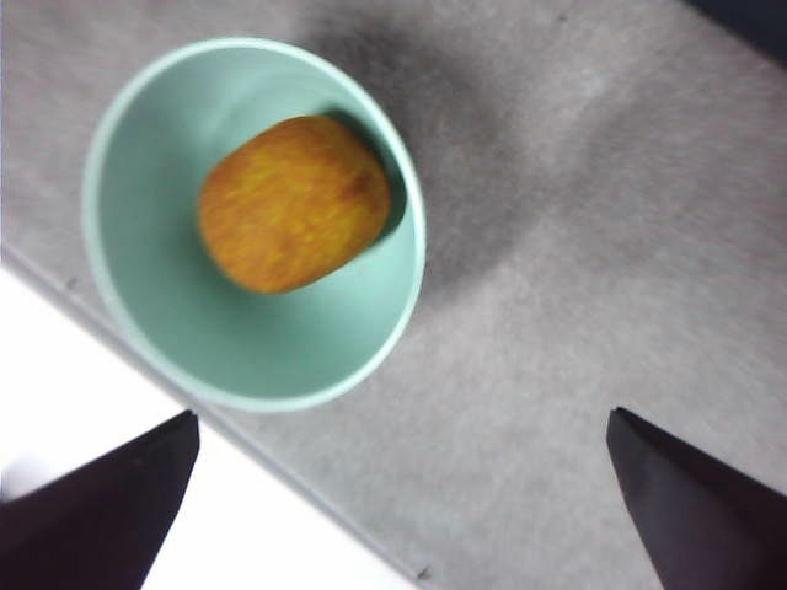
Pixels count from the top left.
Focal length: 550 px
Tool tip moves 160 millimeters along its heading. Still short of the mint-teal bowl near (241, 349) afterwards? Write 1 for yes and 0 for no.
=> 0
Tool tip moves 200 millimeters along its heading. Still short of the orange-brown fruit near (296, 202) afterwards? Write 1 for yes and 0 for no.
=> 0
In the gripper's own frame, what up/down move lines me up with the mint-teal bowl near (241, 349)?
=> 26 millimeters down
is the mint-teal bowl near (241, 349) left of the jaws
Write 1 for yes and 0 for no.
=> 1
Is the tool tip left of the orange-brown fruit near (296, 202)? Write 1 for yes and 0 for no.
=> 0
